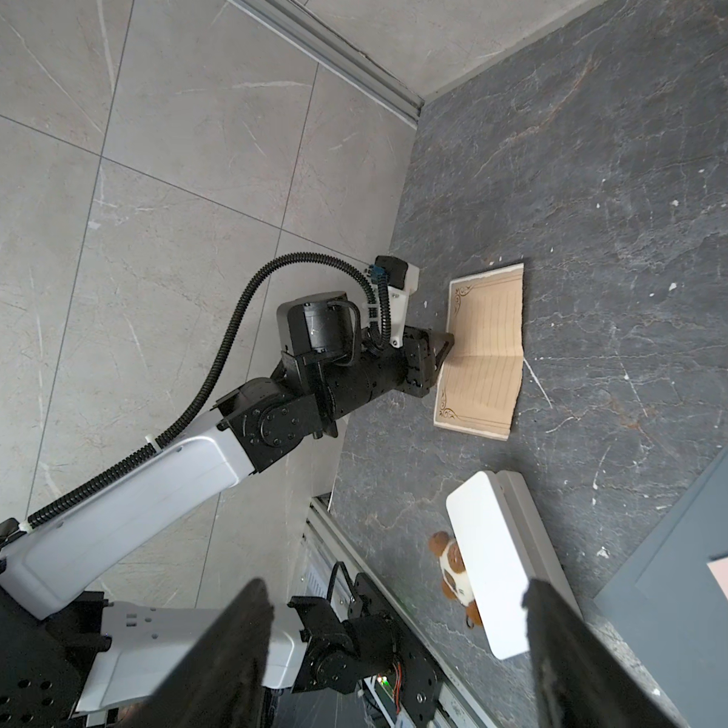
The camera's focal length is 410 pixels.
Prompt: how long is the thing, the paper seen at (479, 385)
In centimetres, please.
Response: about 19.0 cm

